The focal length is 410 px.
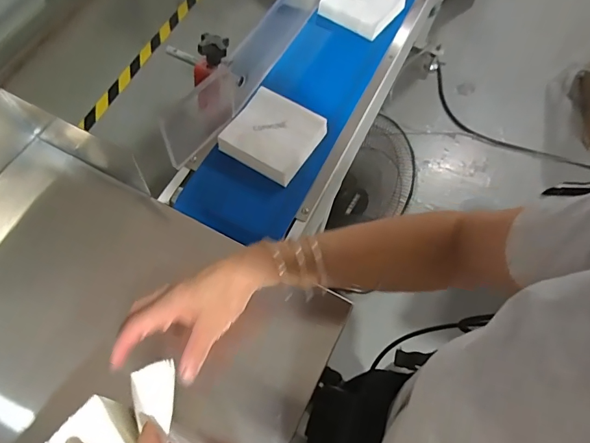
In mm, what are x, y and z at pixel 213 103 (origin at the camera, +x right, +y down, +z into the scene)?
(-115, -167, 570)

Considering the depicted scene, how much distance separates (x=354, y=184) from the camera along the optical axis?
3.806 ft

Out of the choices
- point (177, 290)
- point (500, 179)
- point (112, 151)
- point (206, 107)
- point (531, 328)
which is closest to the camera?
point (531, 328)

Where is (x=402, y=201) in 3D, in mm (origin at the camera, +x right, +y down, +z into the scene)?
(365, -70, 1421)

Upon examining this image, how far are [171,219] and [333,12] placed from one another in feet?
1.502

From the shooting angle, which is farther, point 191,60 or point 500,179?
point 500,179

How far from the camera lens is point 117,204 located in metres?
0.611

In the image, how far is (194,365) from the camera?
0.372m

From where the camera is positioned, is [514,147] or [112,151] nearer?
[112,151]

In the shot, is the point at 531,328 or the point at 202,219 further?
the point at 202,219

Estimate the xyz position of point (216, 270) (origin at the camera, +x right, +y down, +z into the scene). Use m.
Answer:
(-0.075, 0.047, 0.384)

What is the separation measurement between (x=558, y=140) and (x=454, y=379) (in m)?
1.749

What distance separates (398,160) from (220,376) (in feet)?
2.546

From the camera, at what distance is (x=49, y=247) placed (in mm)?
595

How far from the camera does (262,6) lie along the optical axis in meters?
2.130

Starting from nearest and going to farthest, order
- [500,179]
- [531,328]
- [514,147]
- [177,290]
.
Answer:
[531,328] < [177,290] < [500,179] < [514,147]

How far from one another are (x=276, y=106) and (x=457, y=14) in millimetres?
1845

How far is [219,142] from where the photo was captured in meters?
0.583

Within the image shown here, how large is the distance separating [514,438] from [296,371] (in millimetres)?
789

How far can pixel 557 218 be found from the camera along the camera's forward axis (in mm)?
289

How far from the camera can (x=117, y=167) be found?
80.1 centimetres

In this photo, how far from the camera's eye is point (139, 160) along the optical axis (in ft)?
2.769

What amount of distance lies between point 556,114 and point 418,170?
606 millimetres
